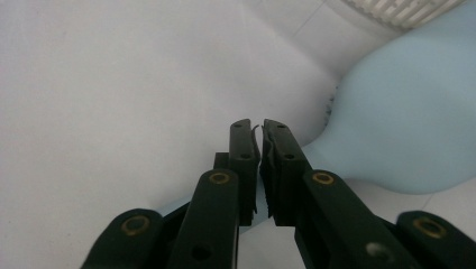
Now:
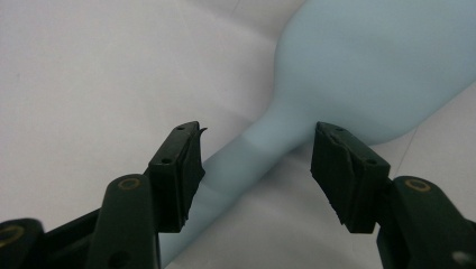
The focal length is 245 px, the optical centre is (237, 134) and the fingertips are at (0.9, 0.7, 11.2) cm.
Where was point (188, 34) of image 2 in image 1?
[246, 42]
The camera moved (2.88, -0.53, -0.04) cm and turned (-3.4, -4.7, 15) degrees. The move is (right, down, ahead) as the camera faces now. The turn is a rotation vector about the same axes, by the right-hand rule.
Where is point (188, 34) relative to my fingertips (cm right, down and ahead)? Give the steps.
Match in image 1: (246, 42)
Lens distortion: small
Without the rotation = (246, 42) rotated by (3.4, 4.7, -15) degrees = (240, 23)
Disparity in x = 240 - 188 = 52 px
Pixels from centre = 240 - 237 = 3 px
Depth = (focal length · move right - pixels from centre · move ahead) / disparity = (245 · 2.88 - 3 · (-0.04)) / 52 = (705.6 - (-0.12)) / 52 = 705.72 / 52 = 13.6 cm
Right of the camera = (x - centre x) · depth / focal length = (188 - 237) · 13.6 / 245 = -2.7 cm
Down from the camera = (y - centre y) · depth / focal length = (34 - 134) · 13.6 / 245 = -5.6 cm
Offset = (right, down, depth) - fingertips = (-2.7, -5.6, 13.6) - (0.9, 0.7, 11.2) = (-3.6, -6.3, 2.4) cm
Is that point where the fingertips would close? no
